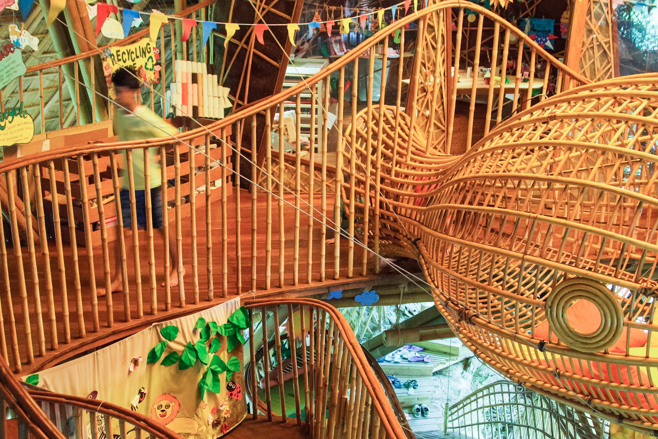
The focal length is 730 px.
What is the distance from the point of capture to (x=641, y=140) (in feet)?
10.1

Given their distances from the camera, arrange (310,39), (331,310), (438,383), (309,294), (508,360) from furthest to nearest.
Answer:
(438,383) → (310,39) → (309,294) → (331,310) → (508,360)

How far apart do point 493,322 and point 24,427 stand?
187cm

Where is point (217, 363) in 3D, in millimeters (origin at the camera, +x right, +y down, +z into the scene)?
(-581, 754, 3795)

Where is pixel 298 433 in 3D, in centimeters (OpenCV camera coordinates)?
(-17, 118, 396)

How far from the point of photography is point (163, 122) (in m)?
3.98

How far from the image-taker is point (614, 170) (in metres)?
3.01

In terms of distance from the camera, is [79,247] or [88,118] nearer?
[79,247]

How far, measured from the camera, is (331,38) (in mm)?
7363

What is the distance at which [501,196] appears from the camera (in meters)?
2.96

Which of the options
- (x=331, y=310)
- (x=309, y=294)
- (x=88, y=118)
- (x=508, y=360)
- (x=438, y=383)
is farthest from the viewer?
(x=438, y=383)

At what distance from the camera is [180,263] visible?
3742mm

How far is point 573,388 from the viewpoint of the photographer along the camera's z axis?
2733 mm

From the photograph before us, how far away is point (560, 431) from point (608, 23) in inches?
149

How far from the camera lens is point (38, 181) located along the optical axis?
299 cm

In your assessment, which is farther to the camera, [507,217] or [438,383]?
[438,383]

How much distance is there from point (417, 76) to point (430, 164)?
20.0 inches

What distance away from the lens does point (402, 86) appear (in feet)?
21.9

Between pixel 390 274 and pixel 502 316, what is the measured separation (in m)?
1.53

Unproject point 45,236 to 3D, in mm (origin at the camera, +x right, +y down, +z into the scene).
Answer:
(-1177, 76, 3062)

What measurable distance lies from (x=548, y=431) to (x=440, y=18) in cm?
443

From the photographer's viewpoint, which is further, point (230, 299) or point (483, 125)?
point (483, 125)

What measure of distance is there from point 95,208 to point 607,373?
9.84ft
